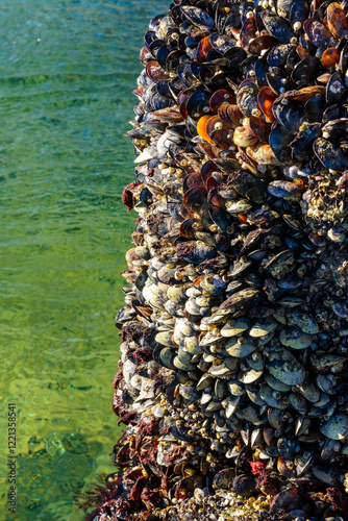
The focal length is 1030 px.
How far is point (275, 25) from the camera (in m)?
1.249
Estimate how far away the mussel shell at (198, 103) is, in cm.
135.2
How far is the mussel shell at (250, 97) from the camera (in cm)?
127.9
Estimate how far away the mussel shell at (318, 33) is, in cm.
121.3
